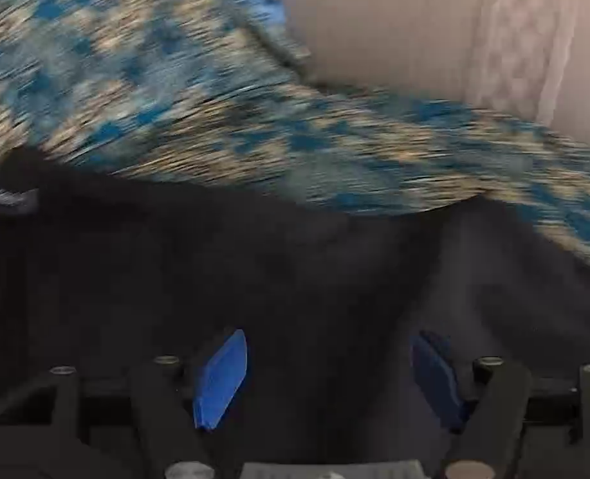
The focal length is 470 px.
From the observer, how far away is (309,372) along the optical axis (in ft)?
0.596

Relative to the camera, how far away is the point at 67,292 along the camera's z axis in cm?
22.2

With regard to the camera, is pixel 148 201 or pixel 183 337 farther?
pixel 148 201

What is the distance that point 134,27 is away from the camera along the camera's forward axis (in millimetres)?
456

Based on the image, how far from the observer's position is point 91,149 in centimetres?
40.3

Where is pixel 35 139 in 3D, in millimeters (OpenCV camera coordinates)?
(-227, -84, 367)

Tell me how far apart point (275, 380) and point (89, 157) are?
29.2cm

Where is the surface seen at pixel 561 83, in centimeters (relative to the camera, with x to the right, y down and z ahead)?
(27.3, -16.0, 42.2)

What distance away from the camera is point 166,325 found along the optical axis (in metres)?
0.203

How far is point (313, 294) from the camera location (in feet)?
0.687

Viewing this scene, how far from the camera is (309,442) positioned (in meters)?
0.167

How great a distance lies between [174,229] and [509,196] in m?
0.230

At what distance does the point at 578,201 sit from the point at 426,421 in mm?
240

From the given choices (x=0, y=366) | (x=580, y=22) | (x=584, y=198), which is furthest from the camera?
(x=580, y=22)

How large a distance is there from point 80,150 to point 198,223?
0.727 feet

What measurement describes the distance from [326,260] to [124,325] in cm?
10.0

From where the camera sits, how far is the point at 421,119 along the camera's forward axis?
1.582 feet

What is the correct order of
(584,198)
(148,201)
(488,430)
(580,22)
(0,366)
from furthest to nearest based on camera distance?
(580,22), (584,198), (148,201), (0,366), (488,430)

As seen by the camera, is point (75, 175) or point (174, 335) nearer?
point (174, 335)

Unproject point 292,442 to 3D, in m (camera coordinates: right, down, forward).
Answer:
(-0.002, 0.076, 0.168)

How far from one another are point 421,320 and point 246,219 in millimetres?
105

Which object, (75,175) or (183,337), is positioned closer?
(183,337)

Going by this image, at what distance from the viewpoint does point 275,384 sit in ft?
0.611
